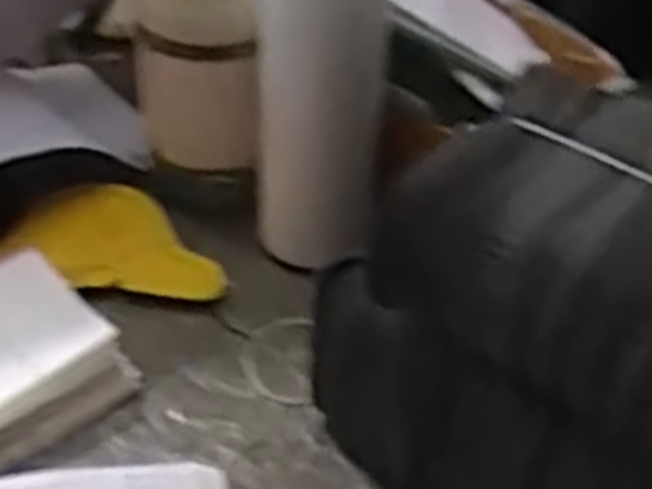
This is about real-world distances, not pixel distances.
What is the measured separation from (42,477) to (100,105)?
0.972 ft

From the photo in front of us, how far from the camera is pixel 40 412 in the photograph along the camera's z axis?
531mm

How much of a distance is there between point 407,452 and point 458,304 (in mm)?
100

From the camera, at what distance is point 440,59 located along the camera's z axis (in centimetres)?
59.5

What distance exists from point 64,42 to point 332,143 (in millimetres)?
268

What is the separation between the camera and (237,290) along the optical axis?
0.631 meters

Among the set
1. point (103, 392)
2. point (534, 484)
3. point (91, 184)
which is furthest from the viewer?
point (91, 184)

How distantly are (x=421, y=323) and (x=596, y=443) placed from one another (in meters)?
0.086

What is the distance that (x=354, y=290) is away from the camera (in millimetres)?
486

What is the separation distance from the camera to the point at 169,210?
687 mm

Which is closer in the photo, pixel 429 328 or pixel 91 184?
pixel 429 328

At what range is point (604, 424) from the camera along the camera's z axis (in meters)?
0.420

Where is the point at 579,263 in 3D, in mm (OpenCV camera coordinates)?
(92, 7, 402)

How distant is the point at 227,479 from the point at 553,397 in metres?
0.171

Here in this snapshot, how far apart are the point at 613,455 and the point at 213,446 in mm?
204

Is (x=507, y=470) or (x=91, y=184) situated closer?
(x=507, y=470)

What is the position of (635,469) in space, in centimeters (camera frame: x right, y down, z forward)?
(11.6, 8.4, 41.9)

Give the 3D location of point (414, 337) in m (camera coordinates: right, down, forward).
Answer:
(0.038, 0.039, 0.475)

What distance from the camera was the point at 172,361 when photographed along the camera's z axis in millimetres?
580

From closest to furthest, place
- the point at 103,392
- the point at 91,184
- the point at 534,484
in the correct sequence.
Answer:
the point at 534,484, the point at 103,392, the point at 91,184

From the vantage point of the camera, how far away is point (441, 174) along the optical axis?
16.84 inches

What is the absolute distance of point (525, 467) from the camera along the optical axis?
0.466 m

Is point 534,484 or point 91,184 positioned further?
point 91,184
